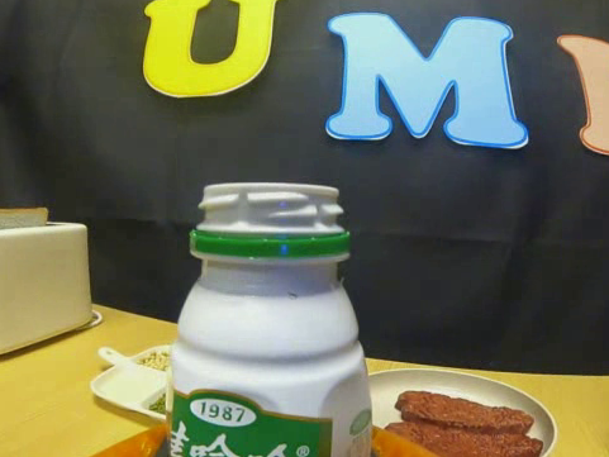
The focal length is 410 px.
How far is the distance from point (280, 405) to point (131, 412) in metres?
0.30

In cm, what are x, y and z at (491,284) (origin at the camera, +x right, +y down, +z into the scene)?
(29.8, 9.4, 60.5)

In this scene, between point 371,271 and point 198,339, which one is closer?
point 198,339

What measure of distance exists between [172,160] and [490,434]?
656 millimetres

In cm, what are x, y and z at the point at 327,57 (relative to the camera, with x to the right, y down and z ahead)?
(4.4, -33.3, 65.0)

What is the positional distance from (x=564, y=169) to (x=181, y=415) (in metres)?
0.69

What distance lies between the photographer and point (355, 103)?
0.64 m

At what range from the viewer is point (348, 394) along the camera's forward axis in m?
0.09

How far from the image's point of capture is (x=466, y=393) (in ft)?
1.09

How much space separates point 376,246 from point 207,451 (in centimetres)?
57.1

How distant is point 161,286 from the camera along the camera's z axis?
2.280ft

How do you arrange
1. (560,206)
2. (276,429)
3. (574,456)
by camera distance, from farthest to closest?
(560,206) → (574,456) → (276,429)

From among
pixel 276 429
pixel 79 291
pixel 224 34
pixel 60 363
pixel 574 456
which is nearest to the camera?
pixel 276 429

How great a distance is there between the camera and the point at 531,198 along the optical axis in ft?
1.95

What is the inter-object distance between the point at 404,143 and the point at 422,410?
18.54 inches

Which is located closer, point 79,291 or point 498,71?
point 79,291

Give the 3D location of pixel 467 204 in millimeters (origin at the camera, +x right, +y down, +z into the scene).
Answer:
(255, -47, 613)

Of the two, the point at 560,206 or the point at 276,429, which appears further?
the point at 560,206

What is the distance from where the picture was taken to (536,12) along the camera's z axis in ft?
1.91

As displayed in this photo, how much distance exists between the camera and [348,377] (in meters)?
0.09

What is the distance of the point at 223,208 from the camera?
0.09 m

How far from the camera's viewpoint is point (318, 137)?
0.65m
